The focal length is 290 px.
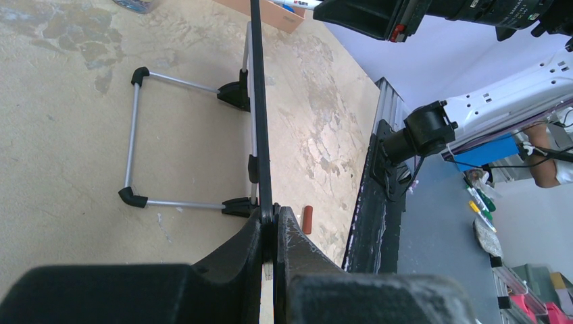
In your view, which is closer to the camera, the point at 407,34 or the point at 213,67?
the point at 407,34

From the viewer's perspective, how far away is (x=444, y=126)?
1.692 feet

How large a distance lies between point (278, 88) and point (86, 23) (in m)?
0.271

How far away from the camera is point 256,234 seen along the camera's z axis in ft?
0.348

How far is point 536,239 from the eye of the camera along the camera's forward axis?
1013 mm

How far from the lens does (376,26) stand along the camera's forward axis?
0.302 m

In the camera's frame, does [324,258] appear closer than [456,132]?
Yes

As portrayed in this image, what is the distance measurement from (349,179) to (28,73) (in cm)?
44.0

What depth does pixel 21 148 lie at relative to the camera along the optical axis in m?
0.231

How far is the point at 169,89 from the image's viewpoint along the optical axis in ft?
1.136

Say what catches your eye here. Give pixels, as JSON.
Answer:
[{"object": "wire stand", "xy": [138, 144]}]

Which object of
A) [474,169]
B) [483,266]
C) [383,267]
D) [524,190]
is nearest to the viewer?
[383,267]

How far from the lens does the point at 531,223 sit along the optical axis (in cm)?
103.2

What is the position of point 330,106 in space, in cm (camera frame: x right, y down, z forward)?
(8.0, -11.8, 58.2)

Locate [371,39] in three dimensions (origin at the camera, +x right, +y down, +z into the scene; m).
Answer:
(0.214, -0.334, 0.768)

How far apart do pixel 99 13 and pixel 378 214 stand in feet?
1.637

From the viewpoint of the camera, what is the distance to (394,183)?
593 mm

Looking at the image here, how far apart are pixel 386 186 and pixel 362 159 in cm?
7.0
